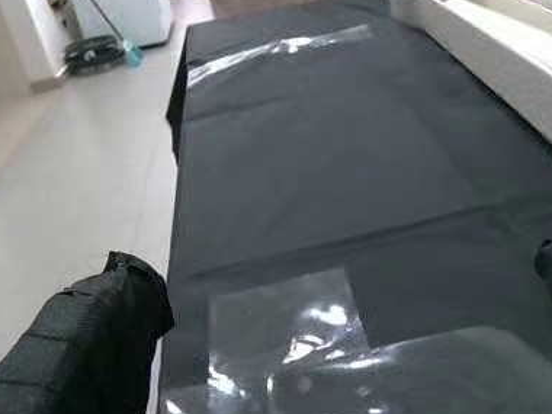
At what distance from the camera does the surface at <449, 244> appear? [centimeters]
The surface at <449, 244> sits 23.6 cm from the camera.
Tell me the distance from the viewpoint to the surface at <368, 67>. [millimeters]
The estimated depth of the surface at <368, 67> from the camera is 455 mm.
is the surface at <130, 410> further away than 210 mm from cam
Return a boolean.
False
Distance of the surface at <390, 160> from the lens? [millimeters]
The range from the camera to the surface at <390, 160> is 312 mm.
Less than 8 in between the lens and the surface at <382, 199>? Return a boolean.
False
